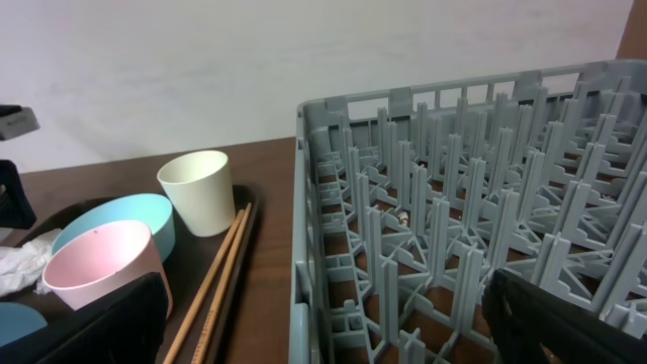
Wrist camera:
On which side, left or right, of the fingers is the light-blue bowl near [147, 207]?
left
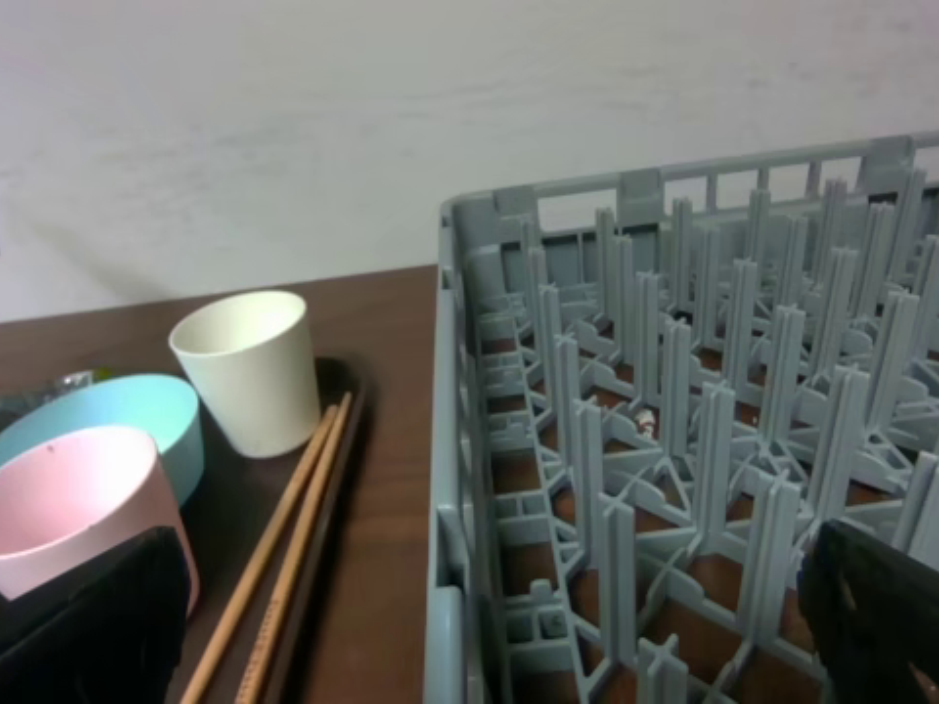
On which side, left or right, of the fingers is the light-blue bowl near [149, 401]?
left
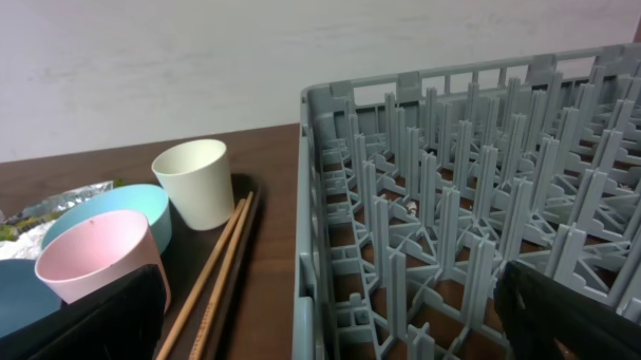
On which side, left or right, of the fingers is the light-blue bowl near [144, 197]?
left
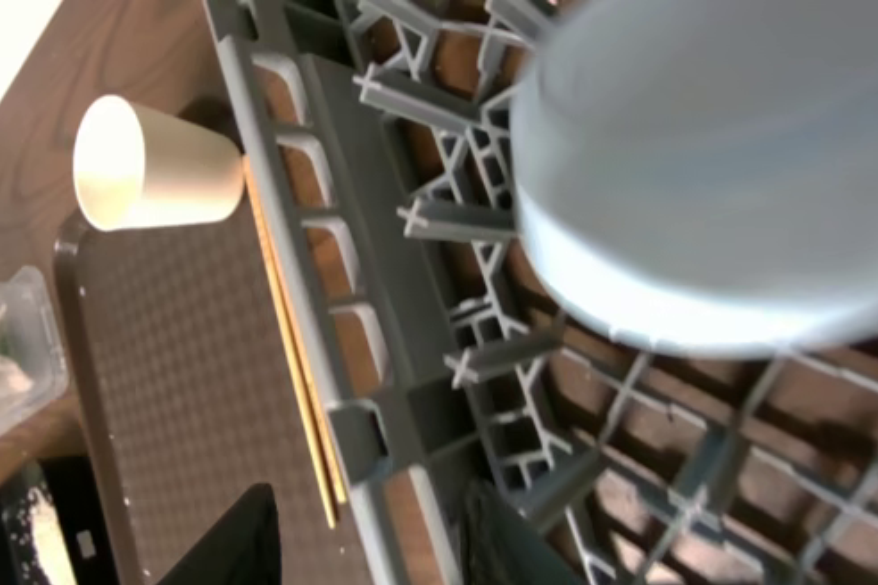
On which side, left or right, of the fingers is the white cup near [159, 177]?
left
